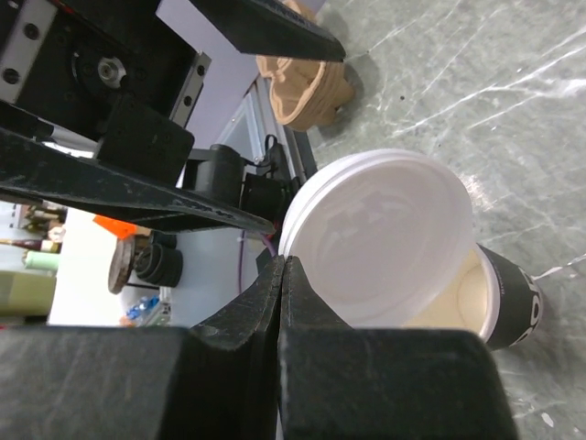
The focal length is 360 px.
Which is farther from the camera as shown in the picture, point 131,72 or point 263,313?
point 131,72

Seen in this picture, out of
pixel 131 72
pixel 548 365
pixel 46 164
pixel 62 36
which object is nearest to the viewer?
pixel 46 164

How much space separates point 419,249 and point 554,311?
0.15 m

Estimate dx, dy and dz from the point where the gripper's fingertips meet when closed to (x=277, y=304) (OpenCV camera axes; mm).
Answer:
(0, 4, -55)

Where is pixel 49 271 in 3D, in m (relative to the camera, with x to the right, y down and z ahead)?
(-1.526, 0.328, 2.177)

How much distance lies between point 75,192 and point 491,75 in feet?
1.09

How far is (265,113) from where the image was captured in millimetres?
648

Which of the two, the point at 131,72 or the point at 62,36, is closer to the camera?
the point at 62,36

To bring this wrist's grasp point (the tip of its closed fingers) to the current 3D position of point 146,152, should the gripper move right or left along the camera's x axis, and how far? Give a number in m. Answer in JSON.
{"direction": "left", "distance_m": 0.076}

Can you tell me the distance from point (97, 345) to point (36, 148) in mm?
139

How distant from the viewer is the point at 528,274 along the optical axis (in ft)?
0.86

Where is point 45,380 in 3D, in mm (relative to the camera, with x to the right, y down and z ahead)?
(-22, 14, 31)

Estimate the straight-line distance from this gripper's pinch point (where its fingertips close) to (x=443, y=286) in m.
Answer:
0.08

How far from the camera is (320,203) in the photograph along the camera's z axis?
136 mm

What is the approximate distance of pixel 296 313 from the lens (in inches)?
3.38

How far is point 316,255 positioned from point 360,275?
1.08 inches

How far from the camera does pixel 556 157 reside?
262mm

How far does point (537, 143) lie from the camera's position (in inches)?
10.82

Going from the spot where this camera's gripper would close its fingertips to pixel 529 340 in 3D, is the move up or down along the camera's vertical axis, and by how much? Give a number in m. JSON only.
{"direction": "down", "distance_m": 0.069}

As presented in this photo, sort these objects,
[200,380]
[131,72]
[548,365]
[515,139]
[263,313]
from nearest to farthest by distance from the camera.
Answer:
1. [200,380]
2. [263,313]
3. [131,72]
4. [548,365]
5. [515,139]

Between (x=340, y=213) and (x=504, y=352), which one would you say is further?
(x=504, y=352)

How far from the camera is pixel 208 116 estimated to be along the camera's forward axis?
74.4 cm

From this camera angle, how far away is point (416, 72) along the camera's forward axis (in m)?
0.39

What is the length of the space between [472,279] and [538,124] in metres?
0.17

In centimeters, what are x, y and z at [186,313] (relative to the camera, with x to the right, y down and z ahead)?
(-23.7, 20.0, 75.1)

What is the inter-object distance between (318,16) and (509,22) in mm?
338

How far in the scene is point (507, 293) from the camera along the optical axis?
19.4 cm
